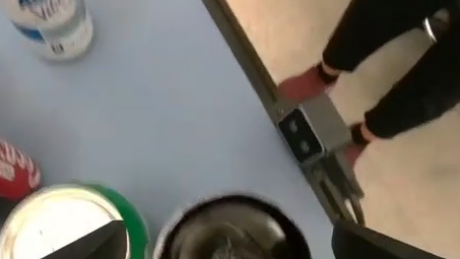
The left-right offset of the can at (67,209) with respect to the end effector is 0.069 metres left.
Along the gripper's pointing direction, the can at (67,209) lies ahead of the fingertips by 0.035 metres.
